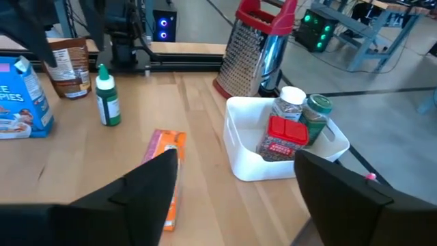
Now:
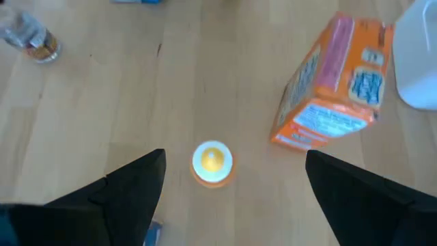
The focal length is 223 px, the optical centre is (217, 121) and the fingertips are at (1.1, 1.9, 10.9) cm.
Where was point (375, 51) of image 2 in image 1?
[172, 145]
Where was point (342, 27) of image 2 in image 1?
[155, 136]
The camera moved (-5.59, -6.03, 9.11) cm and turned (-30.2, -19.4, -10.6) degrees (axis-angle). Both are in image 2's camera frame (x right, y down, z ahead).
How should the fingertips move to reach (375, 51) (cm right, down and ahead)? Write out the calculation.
In image 1: (172, 145)
Lens distortion: small
Without the rotation = (172, 145) rotated by (30.2, 19.4, 10.6) degrees = (257, 19)
Disparity in x = 257 − 375 = -118 px
Pixels from centre = 257 − 217 = 40 px
Depth = (focal length × move right − pixels from centre × move ahead) / disparity = (223 × (-5.59) − 40 × 9.11) / (-118) = (-1246.57 − 364.4) / (-118) = -1610.97 / (-118) = 13.7 cm
Right of the camera ≈ 9.9 cm
Down from the camera ≈ -4.3 cm
Offset = (right, down, depth) − fingertips = (9.9, -4.3, 13.7) − (1.1, 1.9, 10.9) = (8.8, -6.2, 2.8) cm
Between the fingers? no
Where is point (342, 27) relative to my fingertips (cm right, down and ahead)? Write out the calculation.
In image 1: (155, 136)
Lens distortion: small
Without the rotation = (155, 136) rotated by (30.2, 19.4, 10.6) degrees = (241, 6)
Disparity in x = 241 − 342 = -101 px
Pixels from centre = 241 − 217 = 24 px
Depth = (focal length × move right − pixels from centre × move ahead) / disparity = (223 × (-5.59) − 24 × 9.11) / (-101) = (-1246.57 − 218.64) / (-101) = -1465.21 / (-101) = 14.5 cm
Right of the camera = (x − centre x) × depth / focal length = (342 − 217) × 14.5 / 223 = 8.1 cm
Down from the camera = (y − centre y) × depth / focal length = (27 − 121) × 14.5 / 223 = -6.1 cm
Offset = (right, down, depth) − fingertips = (8.1, -6.1, 14.5) − (1.1, 1.9, 10.9) = (7.0, -8.0, 3.6) cm
Between the fingers? no
